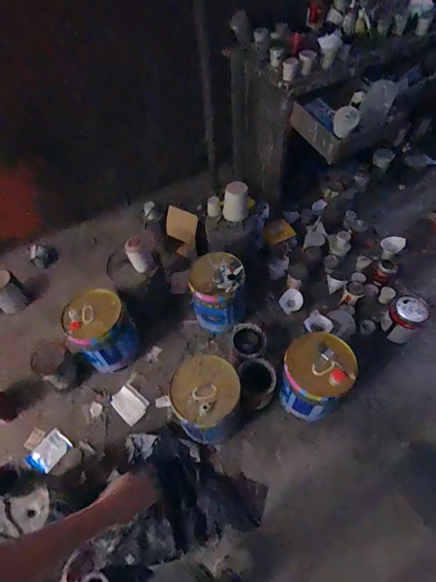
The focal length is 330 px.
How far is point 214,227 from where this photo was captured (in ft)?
5.624

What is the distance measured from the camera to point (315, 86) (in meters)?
1.831

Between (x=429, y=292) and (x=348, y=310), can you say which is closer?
(x=348, y=310)

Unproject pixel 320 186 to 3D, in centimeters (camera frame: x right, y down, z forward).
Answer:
(66.7, -68.1, 215.5)

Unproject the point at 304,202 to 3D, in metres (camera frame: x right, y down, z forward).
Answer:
(0.566, -0.583, 2.161)

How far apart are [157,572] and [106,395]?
2.289ft

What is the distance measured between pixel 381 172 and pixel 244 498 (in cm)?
232.2

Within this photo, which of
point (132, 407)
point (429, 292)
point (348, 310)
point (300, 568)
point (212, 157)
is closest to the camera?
point (300, 568)

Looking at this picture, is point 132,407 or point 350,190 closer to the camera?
point 132,407

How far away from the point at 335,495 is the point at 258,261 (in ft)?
3.881

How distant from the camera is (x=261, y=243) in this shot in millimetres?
2019

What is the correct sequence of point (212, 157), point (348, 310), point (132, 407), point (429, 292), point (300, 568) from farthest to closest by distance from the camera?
1. point (212, 157)
2. point (429, 292)
3. point (348, 310)
4. point (132, 407)
5. point (300, 568)

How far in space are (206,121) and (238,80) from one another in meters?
0.286

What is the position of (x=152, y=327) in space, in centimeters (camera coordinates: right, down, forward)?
(-34.1, 19.2, 172.7)

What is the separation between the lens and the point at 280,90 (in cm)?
177.0

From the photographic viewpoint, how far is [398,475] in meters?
1.261

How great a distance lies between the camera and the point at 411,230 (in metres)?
2.230

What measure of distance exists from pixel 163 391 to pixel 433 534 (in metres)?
1.120

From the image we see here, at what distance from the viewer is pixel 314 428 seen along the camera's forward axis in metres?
1.421

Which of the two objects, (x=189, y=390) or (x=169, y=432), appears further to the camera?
(x=169, y=432)

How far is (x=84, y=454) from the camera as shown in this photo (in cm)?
141.8

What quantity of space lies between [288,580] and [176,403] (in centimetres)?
74.9

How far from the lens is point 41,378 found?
1493 mm
